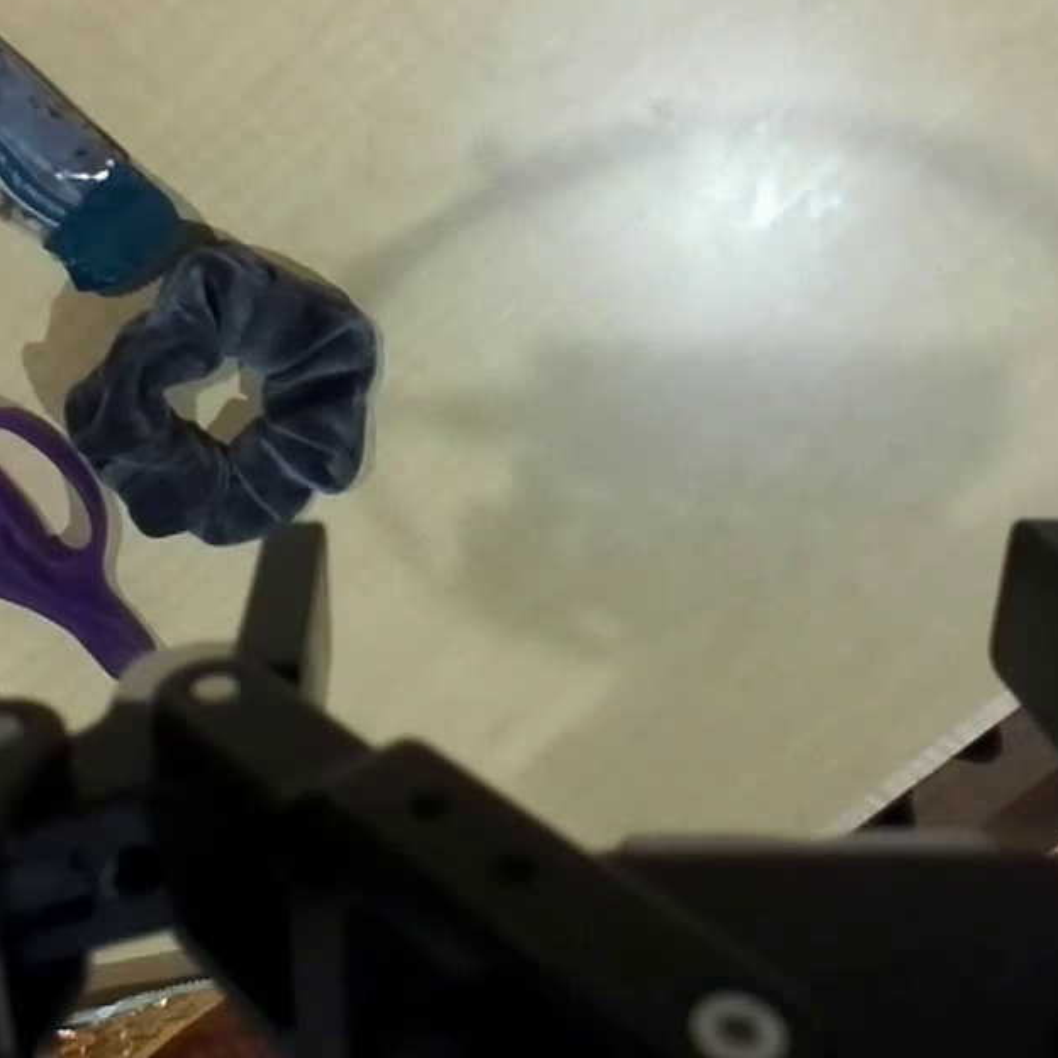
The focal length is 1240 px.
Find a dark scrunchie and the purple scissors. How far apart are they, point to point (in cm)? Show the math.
Dark scrunchie: pixel (309, 392), depth ≈ 40.1 cm
Purple scissors: pixel (56, 582), depth ≈ 42.5 cm
Offset in the image plane ≈ 10.9 cm
Depth offset = 42.5 - 40.1 = 2.4 cm
Straight-line distance = √(offset in the image plane² + depth offset²) = √(10.9² + 2.4²) = 11.2 cm
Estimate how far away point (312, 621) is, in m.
0.132
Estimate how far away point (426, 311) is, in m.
0.408
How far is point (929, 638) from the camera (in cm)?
52.3
